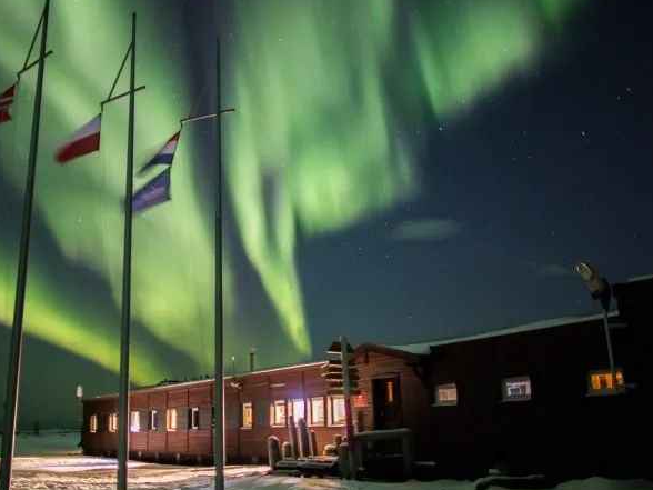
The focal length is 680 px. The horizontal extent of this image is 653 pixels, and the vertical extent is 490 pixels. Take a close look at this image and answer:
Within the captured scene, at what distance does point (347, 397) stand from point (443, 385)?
3828 millimetres

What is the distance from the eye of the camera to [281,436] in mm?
30409

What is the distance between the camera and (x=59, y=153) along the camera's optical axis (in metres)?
16.6

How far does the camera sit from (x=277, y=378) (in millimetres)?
31356

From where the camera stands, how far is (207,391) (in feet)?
117

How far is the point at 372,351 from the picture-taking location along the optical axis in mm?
24749

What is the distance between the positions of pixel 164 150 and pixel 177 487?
1050 centimetres

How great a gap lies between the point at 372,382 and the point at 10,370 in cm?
1482

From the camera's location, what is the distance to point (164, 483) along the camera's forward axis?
21923 millimetres

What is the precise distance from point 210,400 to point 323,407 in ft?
30.5

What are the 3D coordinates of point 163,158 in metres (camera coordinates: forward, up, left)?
(17.50, 2.28, 4.28)

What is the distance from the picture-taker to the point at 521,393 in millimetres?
20573

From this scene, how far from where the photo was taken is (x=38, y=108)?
586 inches

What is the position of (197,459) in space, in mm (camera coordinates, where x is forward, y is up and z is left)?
(35933, -11517, 6955)

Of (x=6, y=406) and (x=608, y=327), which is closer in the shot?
(x=6, y=406)

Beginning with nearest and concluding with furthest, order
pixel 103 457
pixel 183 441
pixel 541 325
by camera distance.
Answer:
pixel 541 325 → pixel 183 441 → pixel 103 457

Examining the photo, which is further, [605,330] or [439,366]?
[439,366]

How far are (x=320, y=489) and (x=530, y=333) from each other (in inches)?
303

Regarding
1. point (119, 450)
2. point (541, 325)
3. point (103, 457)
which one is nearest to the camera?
point (119, 450)

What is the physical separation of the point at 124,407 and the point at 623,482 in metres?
12.2

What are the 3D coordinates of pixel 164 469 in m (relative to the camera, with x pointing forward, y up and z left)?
(31.43, -10.58, 7.62)

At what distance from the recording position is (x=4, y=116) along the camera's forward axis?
51.5ft

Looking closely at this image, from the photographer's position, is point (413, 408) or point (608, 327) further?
point (413, 408)
